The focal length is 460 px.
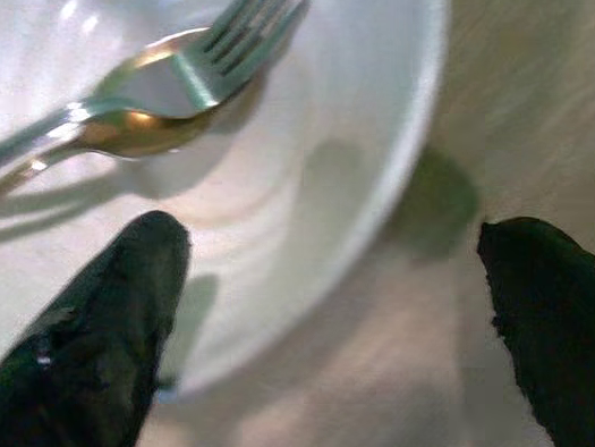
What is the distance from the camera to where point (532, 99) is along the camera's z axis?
116mm

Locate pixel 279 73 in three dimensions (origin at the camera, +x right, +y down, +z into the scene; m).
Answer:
(-0.005, -0.045, 0.135)

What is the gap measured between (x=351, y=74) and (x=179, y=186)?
2.65 inches

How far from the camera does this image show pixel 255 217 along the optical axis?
0.14m

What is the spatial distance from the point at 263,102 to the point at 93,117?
0.05 m

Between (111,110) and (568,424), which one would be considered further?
(111,110)

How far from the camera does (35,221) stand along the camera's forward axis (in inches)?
5.87

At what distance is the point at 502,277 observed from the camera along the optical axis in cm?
9.2

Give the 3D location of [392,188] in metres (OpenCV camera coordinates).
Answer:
(0.019, -0.007, 0.089)

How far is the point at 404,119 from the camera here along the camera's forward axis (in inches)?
3.33

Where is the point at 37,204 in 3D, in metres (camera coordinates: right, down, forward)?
(-0.085, -0.006, 0.151)

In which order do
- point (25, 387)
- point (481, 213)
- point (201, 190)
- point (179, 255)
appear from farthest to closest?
point (201, 190) → point (481, 213) → point (179, 255) → point (25, 387)

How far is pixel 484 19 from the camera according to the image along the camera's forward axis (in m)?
0.12

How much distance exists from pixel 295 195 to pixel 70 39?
0.320ft

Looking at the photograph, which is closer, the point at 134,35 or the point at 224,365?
the point at 224,365

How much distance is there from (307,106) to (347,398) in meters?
0.08

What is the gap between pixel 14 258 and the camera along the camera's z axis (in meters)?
0.14

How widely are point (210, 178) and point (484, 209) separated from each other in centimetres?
8.2

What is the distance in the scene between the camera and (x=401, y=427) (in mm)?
126

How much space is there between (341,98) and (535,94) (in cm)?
5.0

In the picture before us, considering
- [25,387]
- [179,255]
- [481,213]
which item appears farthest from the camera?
[481,213]

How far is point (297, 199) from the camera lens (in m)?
0.13

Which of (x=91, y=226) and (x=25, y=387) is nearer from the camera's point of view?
(x=25, y=387)
